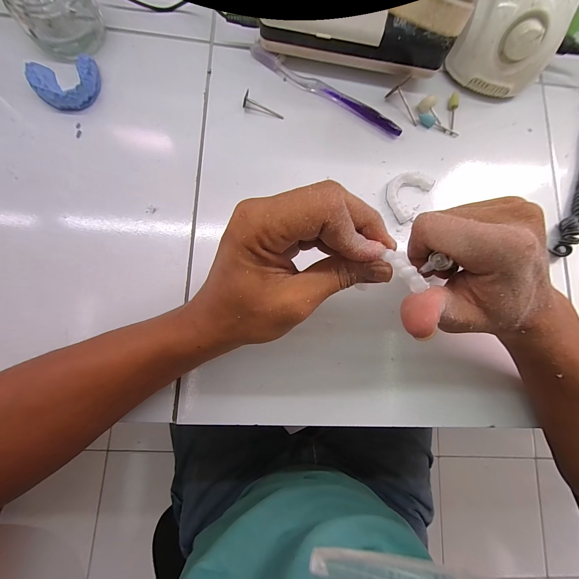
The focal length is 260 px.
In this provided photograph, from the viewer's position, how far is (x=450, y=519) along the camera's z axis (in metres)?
0.963

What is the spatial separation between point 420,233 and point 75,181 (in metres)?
0.631

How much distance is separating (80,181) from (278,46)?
468mm

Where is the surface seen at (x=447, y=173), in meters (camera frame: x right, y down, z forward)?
(0.175, -0.129, 0.291)

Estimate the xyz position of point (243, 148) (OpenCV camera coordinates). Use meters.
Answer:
(-0.049, -0.151, 0.279)

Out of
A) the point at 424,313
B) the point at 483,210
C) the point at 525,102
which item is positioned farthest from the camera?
the point at 525,102

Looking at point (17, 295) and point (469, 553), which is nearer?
point (17, 295)

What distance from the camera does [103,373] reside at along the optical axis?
0.170 meters

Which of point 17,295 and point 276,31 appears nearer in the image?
point 276,31

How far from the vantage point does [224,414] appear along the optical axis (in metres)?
0.238

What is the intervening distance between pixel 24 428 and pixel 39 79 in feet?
1.040

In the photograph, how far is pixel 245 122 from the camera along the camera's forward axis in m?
0.283

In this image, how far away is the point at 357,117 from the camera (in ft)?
0.949

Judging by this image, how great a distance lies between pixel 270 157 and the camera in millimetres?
283

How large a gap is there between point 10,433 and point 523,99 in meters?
0.581

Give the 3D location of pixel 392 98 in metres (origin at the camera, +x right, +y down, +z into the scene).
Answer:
(0.118, -0.218, 0.300)

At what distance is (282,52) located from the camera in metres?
0.280

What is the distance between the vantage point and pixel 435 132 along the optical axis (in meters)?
0.301

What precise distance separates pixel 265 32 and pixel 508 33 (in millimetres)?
245

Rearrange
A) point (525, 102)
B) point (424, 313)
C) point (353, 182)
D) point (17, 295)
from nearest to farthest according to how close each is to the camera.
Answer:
point (424, 313) → point (353, 182) → point (525, 102) → point (17, 295)

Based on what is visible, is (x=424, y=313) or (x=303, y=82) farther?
(x=303, y=82)

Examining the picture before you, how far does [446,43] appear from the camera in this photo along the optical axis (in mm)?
258

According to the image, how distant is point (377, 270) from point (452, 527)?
1294mm
